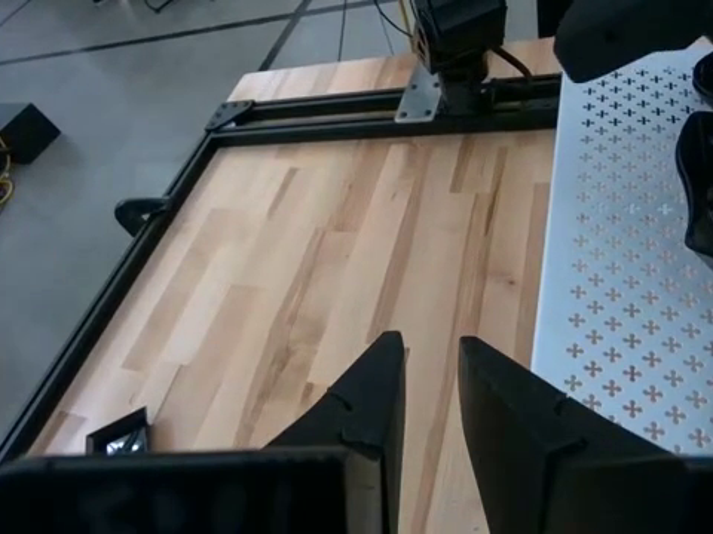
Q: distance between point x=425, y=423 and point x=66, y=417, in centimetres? 37.0 cm
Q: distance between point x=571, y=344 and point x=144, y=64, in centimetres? 357.3 cm
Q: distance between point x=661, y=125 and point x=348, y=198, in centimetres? 34.2 cm
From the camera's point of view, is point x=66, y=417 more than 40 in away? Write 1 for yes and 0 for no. 0
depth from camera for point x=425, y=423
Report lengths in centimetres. 37.5 cm
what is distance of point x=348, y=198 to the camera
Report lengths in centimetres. 55.8 cm
